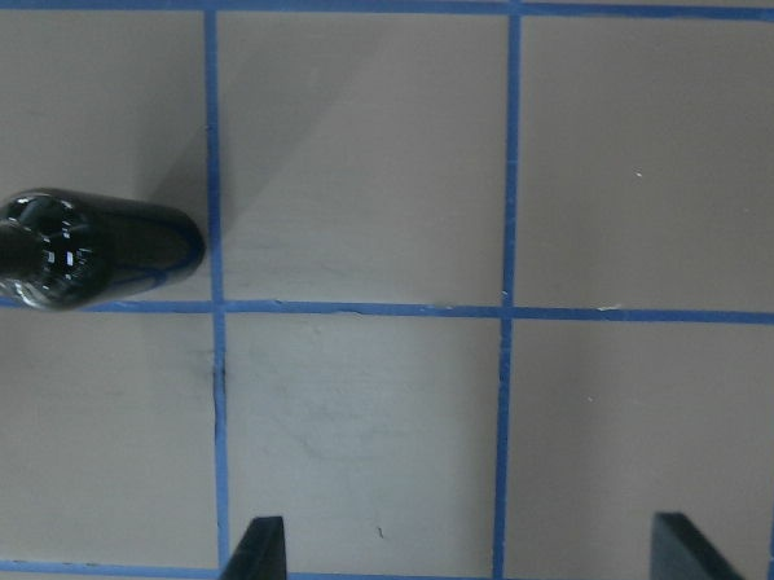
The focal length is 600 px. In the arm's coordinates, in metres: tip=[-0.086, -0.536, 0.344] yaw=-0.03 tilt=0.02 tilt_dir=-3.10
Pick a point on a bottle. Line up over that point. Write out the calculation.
Bottle: at (75, 249)
Going straight down, the gripper lands at: (441, 337)
Error right in the image ≈ -0.208 m
Error up in the image ≈ 0.076 m
Image right, in the arm's axes = (cos(yaw), sin(yaw)) = (cos(-0.03), sin(-0.03)) = (1.000, -0.030)
Image up, in the arm's axes = (-sin(yaw), cos(yaw)) = (0.030, 1.000)
Move = error right × image right + error up × image up = -0.208 × (1.000, -0.030) + 0.076 × (0.030, 1.000) = (-0.206, 0.082) m
Target = tip + move = (-0.086, -0.536) + (-0.206, 0.082) = (-0.292, -0.454) m
Distance to move = √((-0.206)² + 0.082²) = 0.222 m
Lined up already (within 0.02 m)? 0.222 ≥ 0.02, so no
